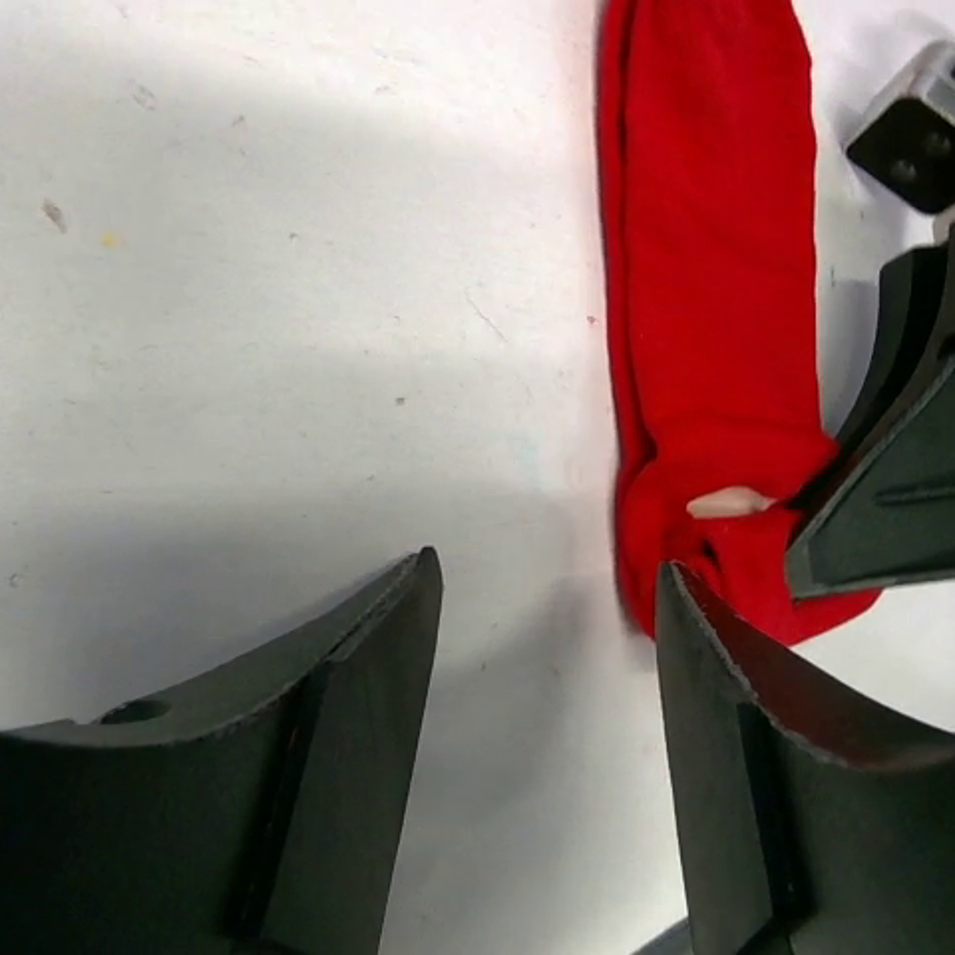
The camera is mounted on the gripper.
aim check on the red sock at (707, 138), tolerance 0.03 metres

No.

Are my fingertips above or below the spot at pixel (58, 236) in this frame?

Below.

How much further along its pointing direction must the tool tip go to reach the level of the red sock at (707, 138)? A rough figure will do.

0.12 metres.

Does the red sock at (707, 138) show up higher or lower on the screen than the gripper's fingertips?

Higher.

